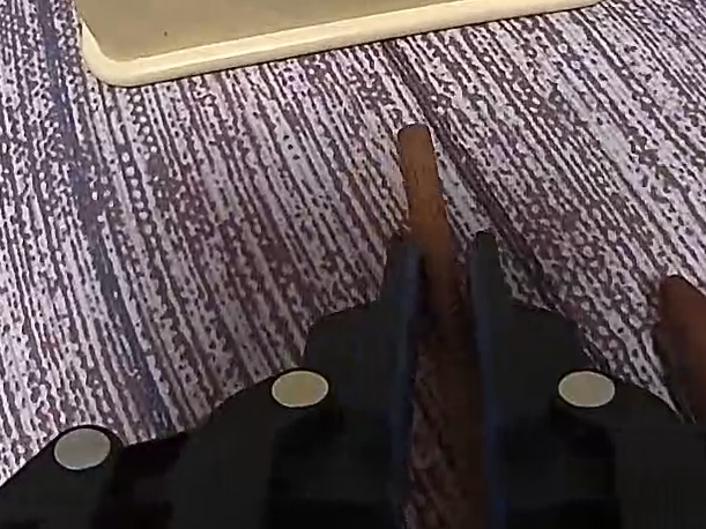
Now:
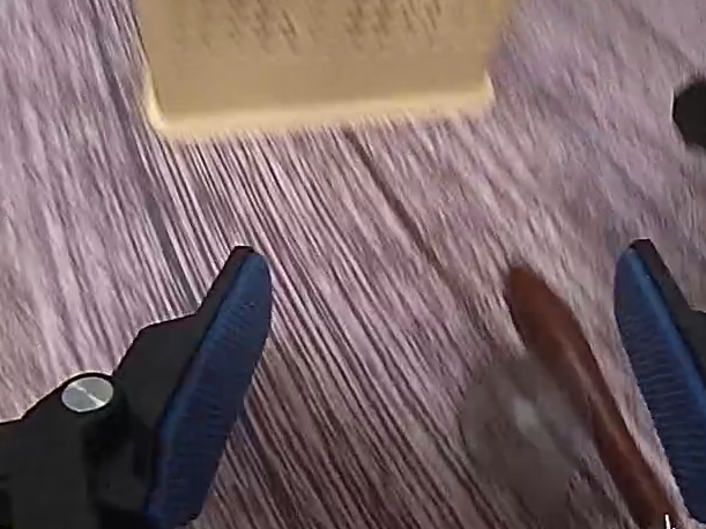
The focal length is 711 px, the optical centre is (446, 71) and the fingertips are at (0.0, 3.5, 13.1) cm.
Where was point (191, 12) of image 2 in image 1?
out of view
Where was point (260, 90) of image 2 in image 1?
out of view
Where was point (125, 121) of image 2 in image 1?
[55, 64]
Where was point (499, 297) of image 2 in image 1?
[642, 332]
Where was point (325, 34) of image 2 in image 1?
out of view
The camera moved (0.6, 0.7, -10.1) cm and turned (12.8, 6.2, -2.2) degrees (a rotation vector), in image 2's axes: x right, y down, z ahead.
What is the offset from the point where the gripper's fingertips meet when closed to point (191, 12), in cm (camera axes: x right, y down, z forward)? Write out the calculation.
In image 1: out of view, so can't triangulate
Estimated depth ≈ 20.9 cm
Right of the camera ≈ -7.9 cm
Down from the camera ≈ -1.8 cm
Offset = (right, down, depth) - fingertips = (-7.9, -1.8, 20.9) - (0.0, 3.5, 13.1) = (-7.9, -5.3, 7.8) cm
Between the fingers? no
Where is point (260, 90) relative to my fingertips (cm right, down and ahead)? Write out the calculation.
In image 1: out of view, so can't triangulate
Estimated depth ≈ 24.0 cm
Right of the camera = (x - centre x) × depth / focal length = (260 - 446) × 24.0 / 711 = -6.3 cm
Down from the camera = (y - centre y) × depth / focal length = (90 - 71) × 24.0 / 711 = 0.6 cm
Offset = (right, down, depth) - fingertips = (-6.3, 0.6, 24.0) - (0.0, 3.5, 13.1) = (-6.3, -2.9, 10.9) cm
Between the fingers? no
